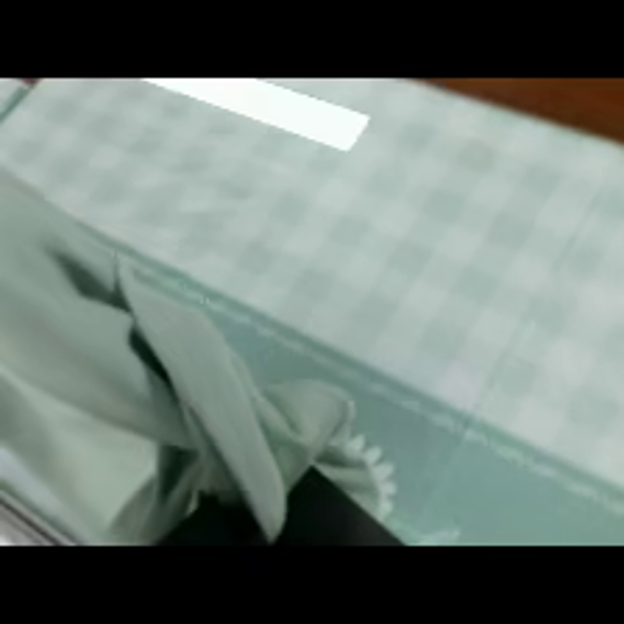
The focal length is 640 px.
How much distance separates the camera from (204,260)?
0.752 meters

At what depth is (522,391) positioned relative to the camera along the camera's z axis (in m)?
0.629

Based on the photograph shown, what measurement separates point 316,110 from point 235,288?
0.869ft

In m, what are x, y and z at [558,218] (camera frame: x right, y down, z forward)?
(0.311, -0.138, 0.692)

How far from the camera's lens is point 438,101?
2.558ft

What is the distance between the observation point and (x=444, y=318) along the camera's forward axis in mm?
674

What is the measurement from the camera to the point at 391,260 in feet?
2.333

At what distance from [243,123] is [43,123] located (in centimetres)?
28.5

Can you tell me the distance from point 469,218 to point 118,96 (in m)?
0.501

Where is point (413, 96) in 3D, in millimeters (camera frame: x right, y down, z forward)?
(176, -310, 791)

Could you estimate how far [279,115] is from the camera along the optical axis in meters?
0.815

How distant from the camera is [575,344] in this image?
2.093 feet

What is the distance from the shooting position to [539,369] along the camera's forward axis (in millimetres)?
635

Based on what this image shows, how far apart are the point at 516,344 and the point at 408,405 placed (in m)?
0.127

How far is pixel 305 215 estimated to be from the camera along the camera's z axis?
75.3 cm

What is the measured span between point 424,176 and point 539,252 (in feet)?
0.515

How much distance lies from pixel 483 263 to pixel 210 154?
361 millimetres

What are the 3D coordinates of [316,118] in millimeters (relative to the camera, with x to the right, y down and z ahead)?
(57, -288, 804)

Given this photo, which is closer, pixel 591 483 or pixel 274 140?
pixel 591 483
